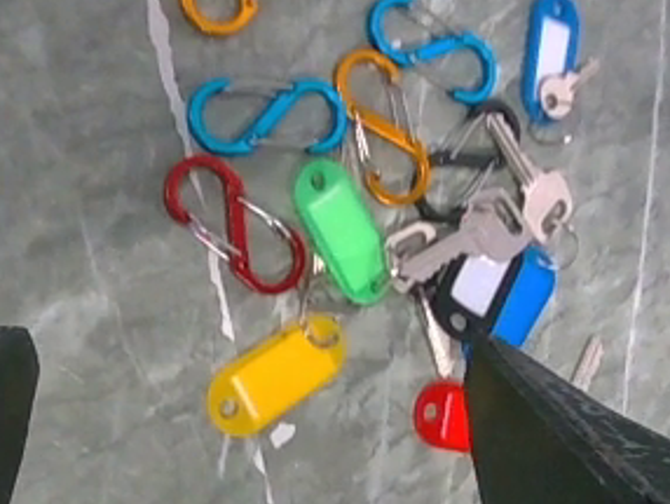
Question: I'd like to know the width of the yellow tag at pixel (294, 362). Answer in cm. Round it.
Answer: 2 centimetres.

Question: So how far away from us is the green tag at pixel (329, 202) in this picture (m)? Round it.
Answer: 0.28 metres.

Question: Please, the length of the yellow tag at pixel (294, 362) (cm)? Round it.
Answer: 5 centimetres.

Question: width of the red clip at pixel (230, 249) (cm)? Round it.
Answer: 2 centimetres.

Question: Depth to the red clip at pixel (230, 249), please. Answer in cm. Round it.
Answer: 28 centimetres.

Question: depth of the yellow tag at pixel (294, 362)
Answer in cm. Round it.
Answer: 28 centimetres.

